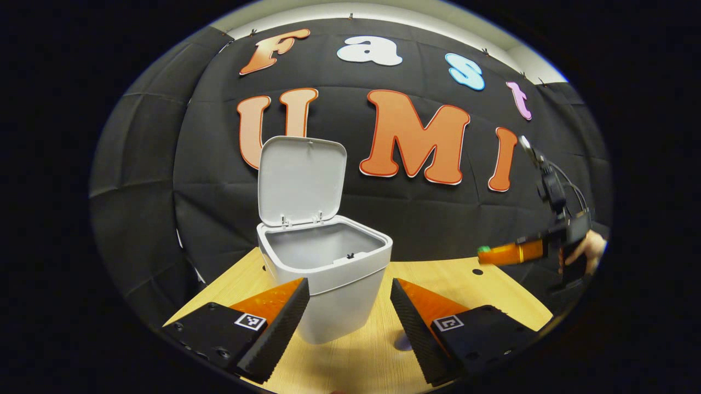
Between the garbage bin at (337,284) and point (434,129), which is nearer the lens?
garbage bin at (337,284)
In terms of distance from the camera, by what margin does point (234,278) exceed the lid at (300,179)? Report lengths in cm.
8.3
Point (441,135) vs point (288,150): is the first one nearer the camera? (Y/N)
N
